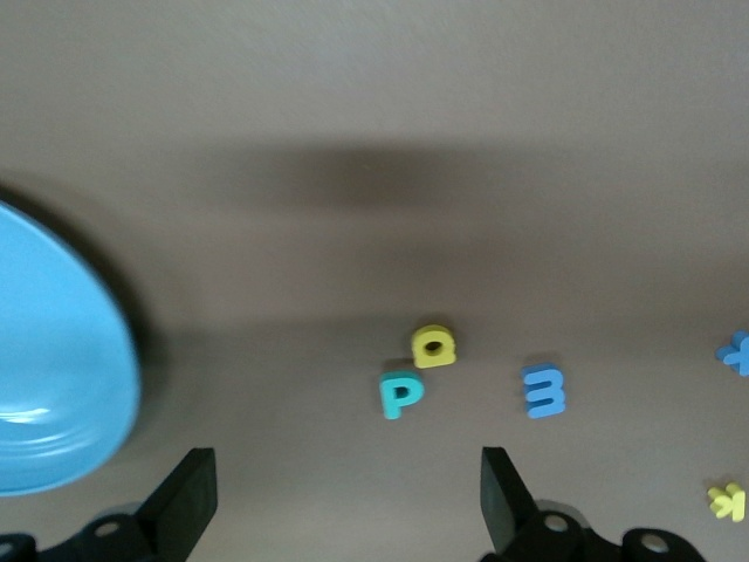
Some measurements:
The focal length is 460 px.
(1) the depth at the blue plate at <47, 375>? [cm]
Solution: 26.3 cm
(2) On which side, left or right, of the fingers is the blue plate at <47, 375>?
Solution: left
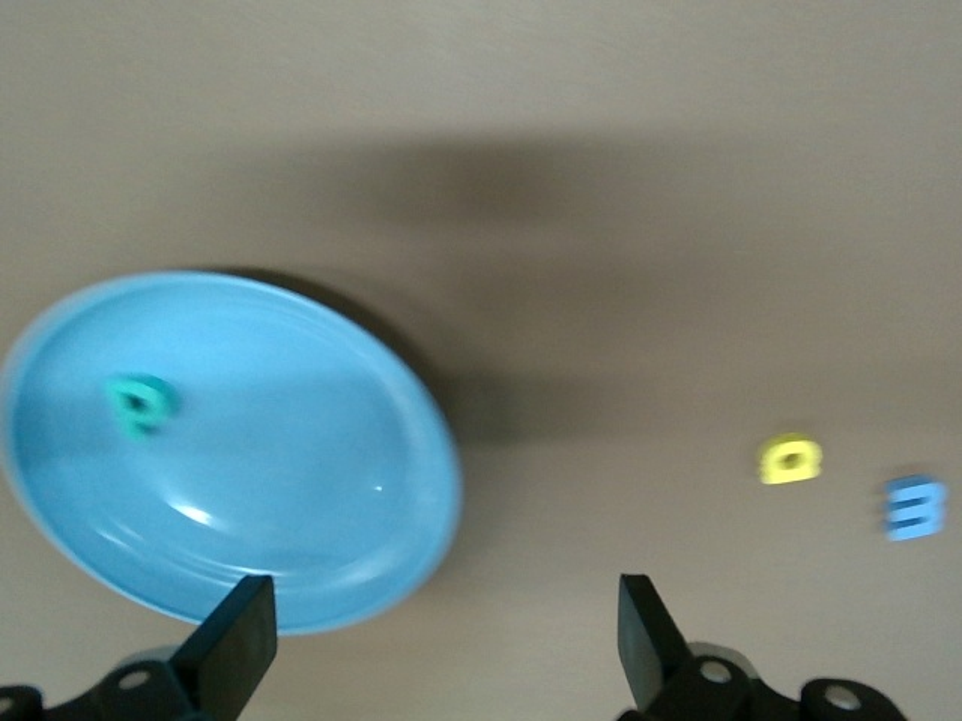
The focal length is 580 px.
(3) the depth at the blue plate at <226, 452>? [cm]
Solution: 27.7 cm
(4) On which side, left or right, of the fingers is the teal letter at <140, 403>?
Solution: left
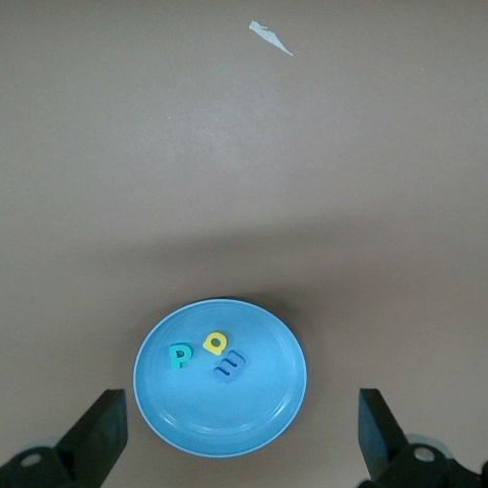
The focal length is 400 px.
(5) the depth at the blue plate at <266, 350>? [cm]
Solution: 46.9 cm
